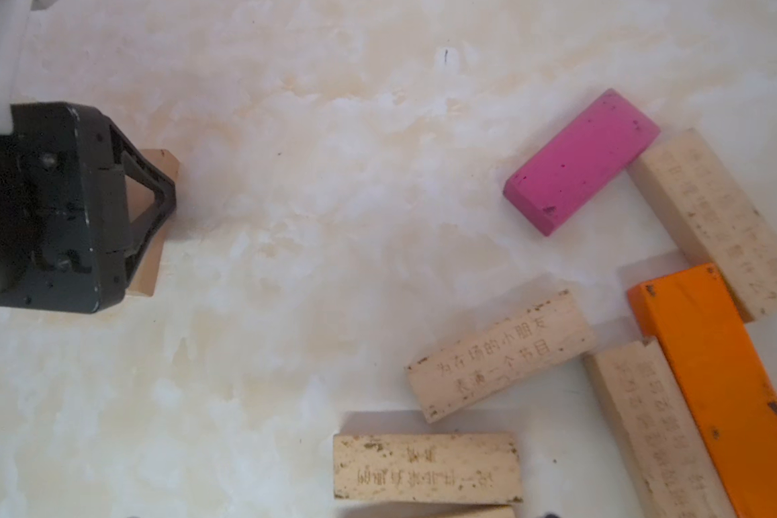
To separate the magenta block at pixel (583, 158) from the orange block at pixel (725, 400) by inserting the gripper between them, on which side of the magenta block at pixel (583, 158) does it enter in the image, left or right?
Right.
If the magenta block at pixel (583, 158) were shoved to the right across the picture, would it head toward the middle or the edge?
The edge.
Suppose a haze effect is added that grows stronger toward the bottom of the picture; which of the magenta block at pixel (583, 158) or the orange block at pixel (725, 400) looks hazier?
The orange block.
